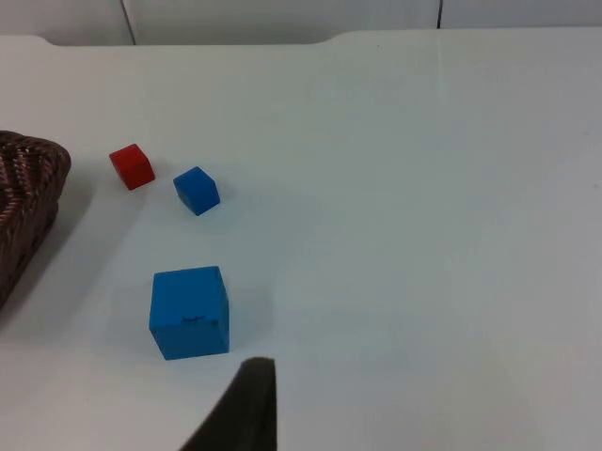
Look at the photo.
Prompt: What does the small red block at <133, 166> measure across?
A. 47 mm
B. 70 mm
C. 32 mm
Response: C.

Prompt: Which one is more in the foreground, the large blue block at <189, 312> or the small red block at <133, 166>?
A. the small red block
B. the large blue block
Response: B.

Prompt: Find the true width of the small blue block at <197, 189>.
A. 59 mm
B. 35 mm
Response: B.

Prompt: what depth is the small blue block at <197, 189> at
A. 525 mm
B. 945 mm
Response: A.

